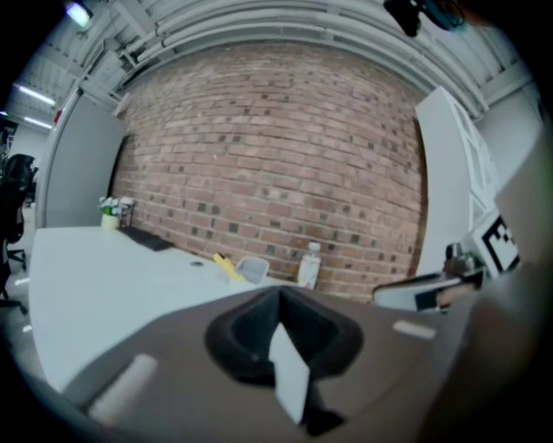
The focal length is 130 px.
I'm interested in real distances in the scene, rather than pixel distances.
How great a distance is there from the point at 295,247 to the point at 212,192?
1.447 ft

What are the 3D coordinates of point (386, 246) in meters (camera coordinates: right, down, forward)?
(0.528, 0.117, 0.513)

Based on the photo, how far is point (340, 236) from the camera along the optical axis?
524 mm

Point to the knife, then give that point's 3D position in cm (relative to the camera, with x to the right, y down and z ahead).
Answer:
(225, 265), at (-13.9, 11.9, 33.5)

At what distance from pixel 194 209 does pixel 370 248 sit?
32.94 inches

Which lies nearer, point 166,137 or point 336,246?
point 336,246

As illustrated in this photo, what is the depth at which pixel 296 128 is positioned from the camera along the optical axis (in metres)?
0.53

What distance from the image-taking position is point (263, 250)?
53.9 cm

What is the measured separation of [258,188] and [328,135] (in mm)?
412

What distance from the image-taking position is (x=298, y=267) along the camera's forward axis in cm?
53.3

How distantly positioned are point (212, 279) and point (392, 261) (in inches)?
31.85

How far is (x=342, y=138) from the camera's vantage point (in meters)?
0.52

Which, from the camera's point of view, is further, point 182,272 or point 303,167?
point 303,167

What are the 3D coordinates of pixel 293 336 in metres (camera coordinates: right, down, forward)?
(0.013, 0.089, 0.082)

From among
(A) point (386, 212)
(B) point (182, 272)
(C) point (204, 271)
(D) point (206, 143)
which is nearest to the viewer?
(B) point (182, 272)

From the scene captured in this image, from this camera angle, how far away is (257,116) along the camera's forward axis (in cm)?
53.5

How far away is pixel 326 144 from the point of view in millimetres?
521

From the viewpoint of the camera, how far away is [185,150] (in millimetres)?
558
